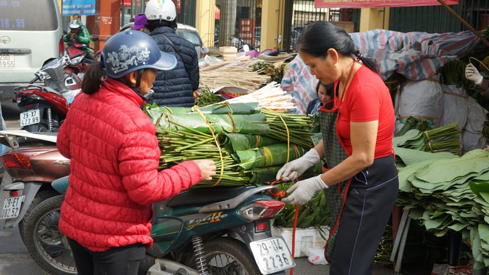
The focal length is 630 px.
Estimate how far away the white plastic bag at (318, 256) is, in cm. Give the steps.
Edge pixels: (307, 258), (325, 259)
Real size ≈ 14.2 cm
Apparent size = √((325 - 307)² + (259 - 258)²) = 18 px
Distance from the camera = focal length × real size / apparent size = 630 × 14.2 / 18 = 497.0 cm
